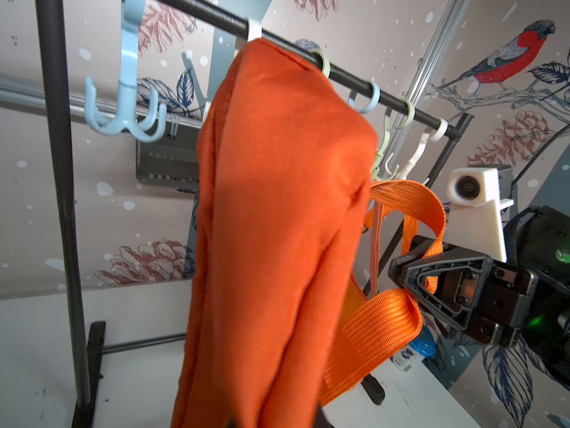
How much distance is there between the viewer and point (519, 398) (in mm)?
607

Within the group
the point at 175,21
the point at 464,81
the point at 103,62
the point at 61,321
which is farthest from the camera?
the point at 464,81

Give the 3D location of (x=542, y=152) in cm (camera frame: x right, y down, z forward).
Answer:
(57.8, -13.0, 56.3)

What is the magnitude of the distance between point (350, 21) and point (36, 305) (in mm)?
981

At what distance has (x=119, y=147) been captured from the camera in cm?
50.4

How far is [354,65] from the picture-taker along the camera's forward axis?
2.281 feet

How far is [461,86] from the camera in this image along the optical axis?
0.712 metres

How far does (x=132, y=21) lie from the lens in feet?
0.631

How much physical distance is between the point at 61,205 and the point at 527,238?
485 mm

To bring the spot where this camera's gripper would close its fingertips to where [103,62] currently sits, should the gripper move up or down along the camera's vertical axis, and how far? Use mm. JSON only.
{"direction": "up", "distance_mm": 313}

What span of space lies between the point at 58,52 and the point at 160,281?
62.9 cm

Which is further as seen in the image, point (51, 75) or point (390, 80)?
point (390, 80)

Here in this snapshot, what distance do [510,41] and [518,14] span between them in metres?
0.059

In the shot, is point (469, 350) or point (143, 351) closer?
point (143, 351)

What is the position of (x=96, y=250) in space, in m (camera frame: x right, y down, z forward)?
(-0.468, 0.083, 0.575)

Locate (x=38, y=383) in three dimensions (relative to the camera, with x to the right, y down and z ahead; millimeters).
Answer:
(-423, 272, 397)

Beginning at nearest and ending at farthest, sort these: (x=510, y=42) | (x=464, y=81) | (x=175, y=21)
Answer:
(x=175, y=21) → (x=510, y=42) → (x=464, y=81)

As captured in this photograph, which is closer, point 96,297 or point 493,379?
point 96,297

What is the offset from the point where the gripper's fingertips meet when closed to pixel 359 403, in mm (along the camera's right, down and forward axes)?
(174, 358, 472)

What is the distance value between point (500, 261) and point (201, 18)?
34.1 cm

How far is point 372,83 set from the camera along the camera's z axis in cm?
33.1

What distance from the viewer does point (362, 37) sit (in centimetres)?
66.9

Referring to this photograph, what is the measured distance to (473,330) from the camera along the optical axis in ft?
0.713

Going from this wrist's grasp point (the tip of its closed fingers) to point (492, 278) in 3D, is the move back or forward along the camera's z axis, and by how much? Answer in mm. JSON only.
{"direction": "forward", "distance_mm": 126}

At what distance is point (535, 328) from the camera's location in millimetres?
268

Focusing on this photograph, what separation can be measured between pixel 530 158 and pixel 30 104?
101.0cm

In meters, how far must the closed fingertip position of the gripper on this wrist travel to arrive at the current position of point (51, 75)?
0.248
